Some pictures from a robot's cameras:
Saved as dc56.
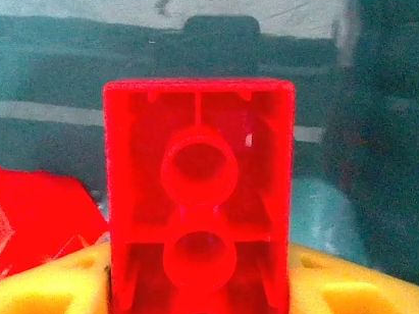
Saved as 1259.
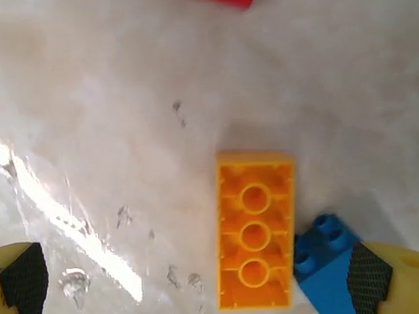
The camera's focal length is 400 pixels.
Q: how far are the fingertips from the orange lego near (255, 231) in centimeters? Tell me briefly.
That's about 8 cm.
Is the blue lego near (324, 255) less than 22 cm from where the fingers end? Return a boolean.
True
